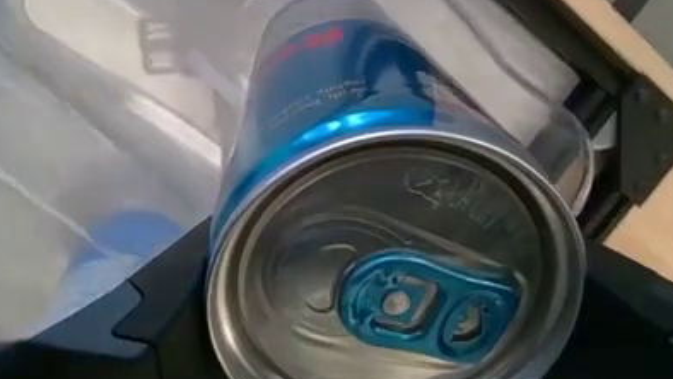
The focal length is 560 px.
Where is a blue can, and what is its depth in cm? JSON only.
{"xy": [357, 198], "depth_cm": 7.7}
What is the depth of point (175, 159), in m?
0.30
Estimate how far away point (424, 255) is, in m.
0.08
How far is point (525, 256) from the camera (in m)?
0.08
